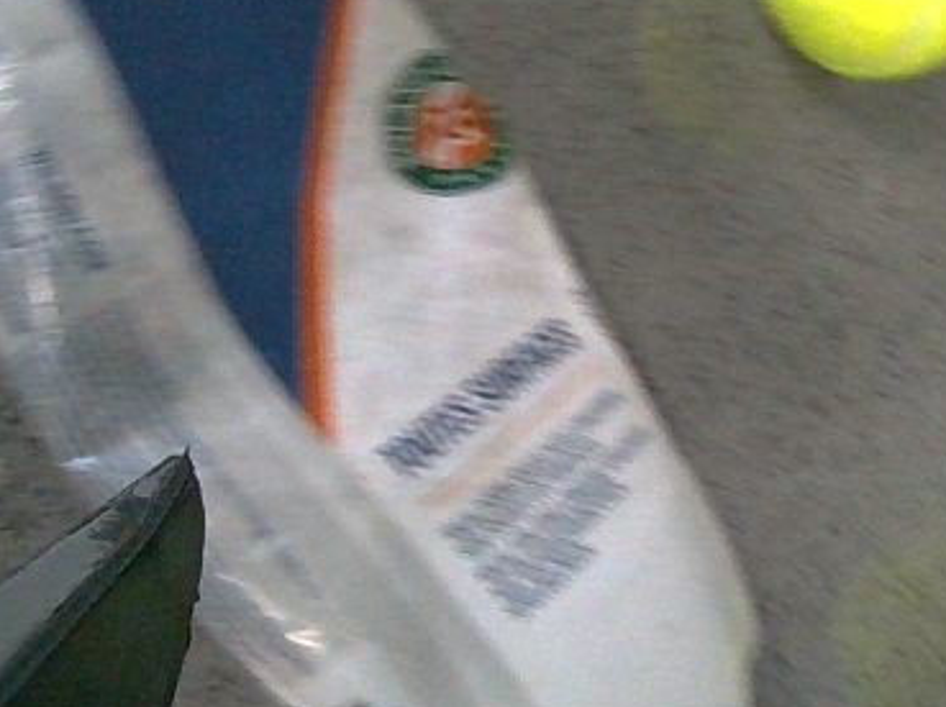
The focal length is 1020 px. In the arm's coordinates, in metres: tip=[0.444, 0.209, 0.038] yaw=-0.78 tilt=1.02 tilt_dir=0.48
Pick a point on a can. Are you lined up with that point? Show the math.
Can: pixel (242, 231)
Going straight down, the gripper lands at: (355, 575)
Error right in the image ≈ -0.027 m
Error up in the image ≈ 0.051 m
Image right, in the arm's axes = (cos(yaw), sin(yaw)) = (cos(-0.78), sin(-0.78)) = (0.711, -0.703)
Image up, in the arm's axes = (-sin(yaw), cos(yaw)) = (0.703, 0.711)
Move = error right × image right + error up × image up = -0.027 × (0.711, -0.703) + 0.051 × (0.703, 0.711) = (0.017, 0.055) m
New position = tip + move = (0.444, 0.209) + (0.017, 0.055) = (0.461, 0.264) m
Length of the move = √(0.017² + 0.055²) = 0.058 m
Lined up (within 0.02 m)? 0.058 ≥ 0.02, so no
